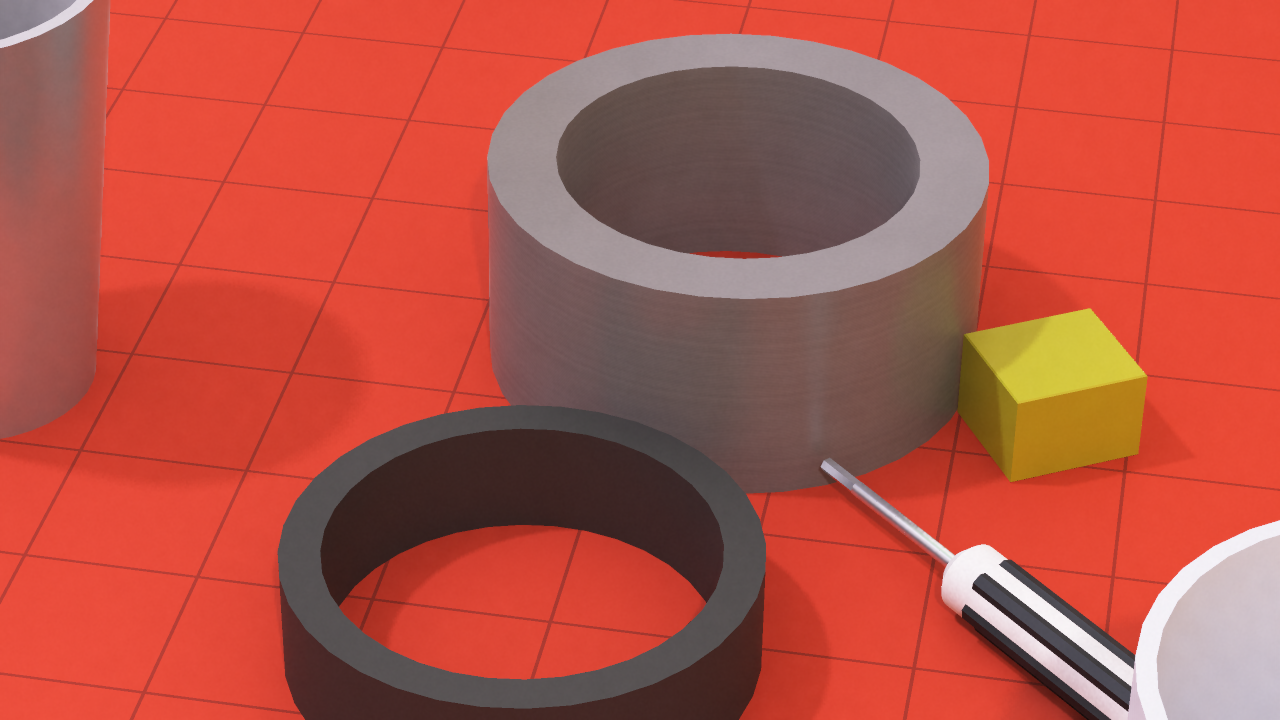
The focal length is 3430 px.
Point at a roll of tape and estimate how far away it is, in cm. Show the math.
Pixel: (510, 488)
Endpoints: (278, 562), (765, 562)
Size in the image = 765 - 278 = 487 px
True size ≈ 9.1 cm
Depth = focal length * true size / size in the image = 3430 * 9.1 / 487 = 64.1 cm
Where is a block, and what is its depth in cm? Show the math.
Pixel: (1051, 394)
Endpoints: (959, 414), (1146, 375)
Size in the image = sqrt((1146 - 959)^2 + (414 - 375)^2) = 191 px
True size ≈ 4.2 cm
Depth = focal length * true size / size in the image = 3430 * 4.2 / 191 = 75.4 cm
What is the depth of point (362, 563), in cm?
67.4
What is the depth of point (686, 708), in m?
0.624
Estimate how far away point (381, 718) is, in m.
0.619
